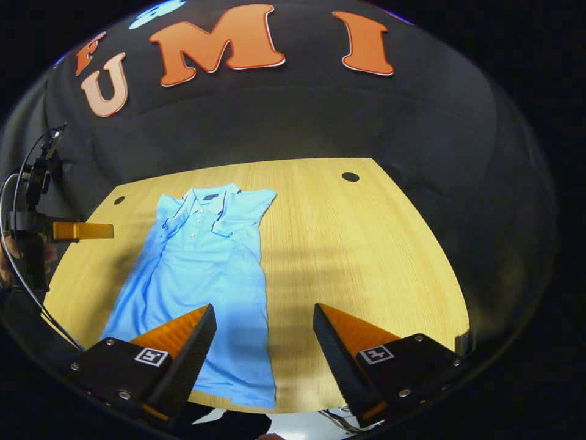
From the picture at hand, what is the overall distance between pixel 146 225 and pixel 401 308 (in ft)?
1.954

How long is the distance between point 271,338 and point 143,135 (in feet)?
2.432

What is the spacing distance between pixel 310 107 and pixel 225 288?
1.784 ft

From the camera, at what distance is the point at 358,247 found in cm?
35.0

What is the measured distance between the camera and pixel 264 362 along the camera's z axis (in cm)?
19.1

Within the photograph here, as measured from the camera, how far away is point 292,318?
9.85 inches

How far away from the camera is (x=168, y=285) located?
277 mm

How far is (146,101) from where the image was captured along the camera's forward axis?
365mm

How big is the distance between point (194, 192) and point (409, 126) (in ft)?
2.370

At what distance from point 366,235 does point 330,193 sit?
16.4 centimetres

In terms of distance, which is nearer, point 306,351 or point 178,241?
point 306,351

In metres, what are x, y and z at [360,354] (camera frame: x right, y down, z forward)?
(0.036, 0.070, 0.068)

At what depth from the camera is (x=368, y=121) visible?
0.504 m

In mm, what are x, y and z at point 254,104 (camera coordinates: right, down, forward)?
(-90, -367, 450)

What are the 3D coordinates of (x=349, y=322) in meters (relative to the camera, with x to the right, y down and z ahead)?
(0.040, 0.075, 0.110)

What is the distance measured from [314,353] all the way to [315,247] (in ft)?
0.677

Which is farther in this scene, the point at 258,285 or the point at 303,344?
the point at 258,285

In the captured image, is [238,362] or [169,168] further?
[169,168]

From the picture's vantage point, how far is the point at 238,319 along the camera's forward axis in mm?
241

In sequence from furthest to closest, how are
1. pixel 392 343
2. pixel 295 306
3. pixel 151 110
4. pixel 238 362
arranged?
1. pixel 151 110
2. pixel 295 306
3. pixel 238 362
4. pixel 392 343

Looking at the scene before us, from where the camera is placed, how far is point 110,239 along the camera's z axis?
0.362 meters

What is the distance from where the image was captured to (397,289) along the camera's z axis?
277mm

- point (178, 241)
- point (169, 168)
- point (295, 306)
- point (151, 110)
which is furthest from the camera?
point (169, 168)
